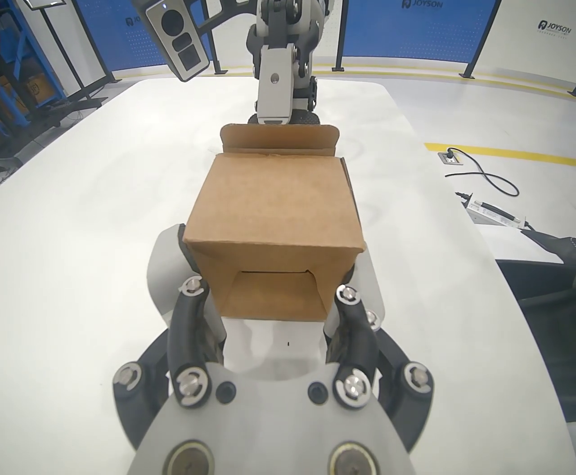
**Camera-to-surface at (205, 16) range?
a. 211.6 cm b. 108.1 cm**
a

**For this image, is the camera closer to the surface at (135, 256) or not, when compared with the floor socket seen at (449, 160)?
a. Yes b. No**
a

**How far is the surface at (417, 28) from where the picture was taken?
a. 201.0 cm b. 97.8 cm c. 140.2 cm**
a

**How much extra distance from the camera does the surface at (88, 23) have compared with the surface at (89, 163)?
a. 121.5 cm b. 190.6 cm**
b

**Where along the depth axis is the surface at (362, 206), counting from the camera?
a. 14.3 cm b. 22.8 cm**
b

